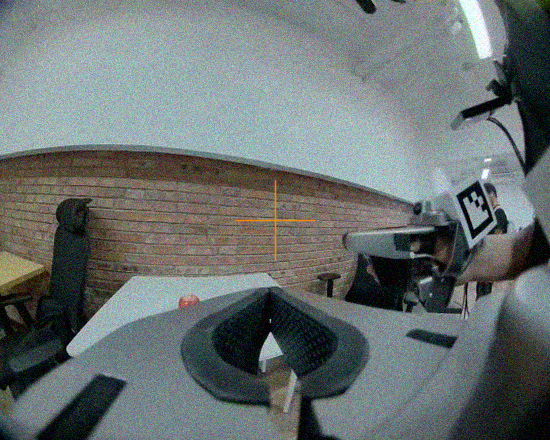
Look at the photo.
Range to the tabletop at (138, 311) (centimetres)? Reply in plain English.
From the viewpoint of this photo, the tabletop at (138, 311) is 39.7 centimetres away.
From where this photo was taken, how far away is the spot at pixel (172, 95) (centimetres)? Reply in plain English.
The spot at pixel (172, 95) appears at a camera distance of 55.9 centimetres.
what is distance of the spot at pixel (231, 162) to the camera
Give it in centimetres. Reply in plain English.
Relative to the camera, the spot at pixel (231, 162) sits at a depth of 84.7 centimetres.
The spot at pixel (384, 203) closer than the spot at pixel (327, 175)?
no
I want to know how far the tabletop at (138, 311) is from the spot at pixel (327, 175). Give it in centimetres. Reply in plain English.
The actual distance between the tabletop at (138, 311) and the spot at pixel (327, 175) is close to 121.4 centimetres.
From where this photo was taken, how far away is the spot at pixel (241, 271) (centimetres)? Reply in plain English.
From the viewpoint of this photo, the spot at pixel (241, 271) is 90.2 centimetres away.
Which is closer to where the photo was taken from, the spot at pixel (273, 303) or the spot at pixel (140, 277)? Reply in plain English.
Comparing the spot at pixel (273, 303) with the spot at pixel (140, 277), the nearer to the camera is the spot at pixel (273, 303).
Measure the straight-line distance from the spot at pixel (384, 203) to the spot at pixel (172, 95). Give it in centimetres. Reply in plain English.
As the crow flies, the spot at pixel (384, 203) to the spot at pixel (172, 95) is 209.2 centimetres.
